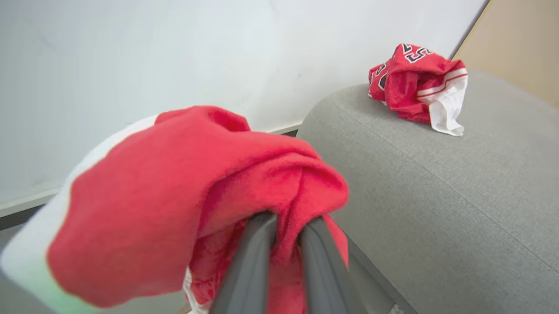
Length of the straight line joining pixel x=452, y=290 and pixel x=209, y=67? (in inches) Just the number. 24.8
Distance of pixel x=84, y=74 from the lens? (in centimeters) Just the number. 35.5
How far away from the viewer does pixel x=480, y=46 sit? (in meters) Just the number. 1.028
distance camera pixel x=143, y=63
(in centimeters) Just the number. 40.0
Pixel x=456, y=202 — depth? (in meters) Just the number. 0.312
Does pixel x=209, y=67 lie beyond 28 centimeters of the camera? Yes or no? yes
